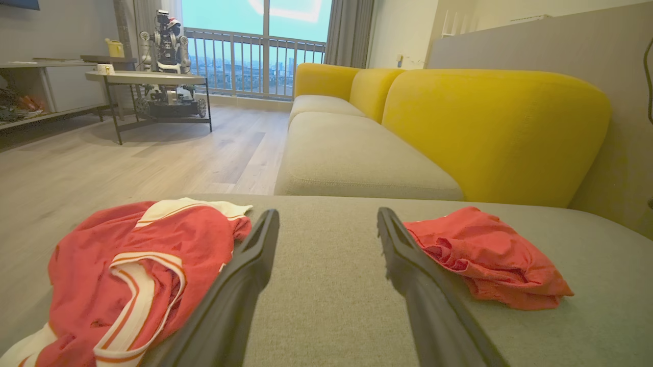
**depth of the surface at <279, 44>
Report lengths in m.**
3.59 m

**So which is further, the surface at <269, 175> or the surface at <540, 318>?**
the surface at <269, 175>

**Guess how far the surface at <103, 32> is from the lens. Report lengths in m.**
2.50 m

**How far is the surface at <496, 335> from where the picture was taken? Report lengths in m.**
0.25 m

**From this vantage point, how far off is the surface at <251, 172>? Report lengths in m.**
1.54 m

